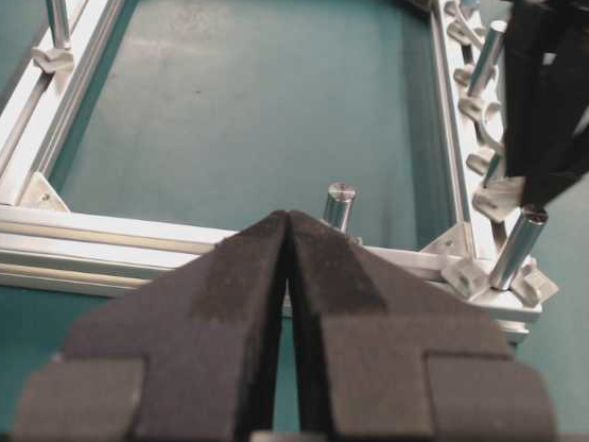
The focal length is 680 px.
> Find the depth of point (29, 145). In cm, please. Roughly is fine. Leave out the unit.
38
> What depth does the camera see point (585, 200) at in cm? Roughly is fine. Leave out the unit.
45
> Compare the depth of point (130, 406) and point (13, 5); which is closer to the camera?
point (130, 406)
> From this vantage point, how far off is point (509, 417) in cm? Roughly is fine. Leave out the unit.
7
